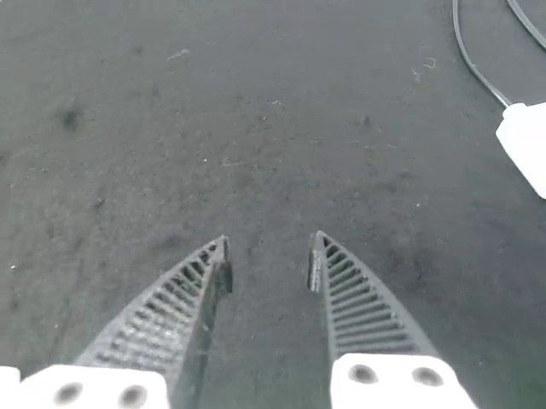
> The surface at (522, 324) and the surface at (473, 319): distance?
20 mm
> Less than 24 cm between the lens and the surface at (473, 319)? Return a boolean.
True
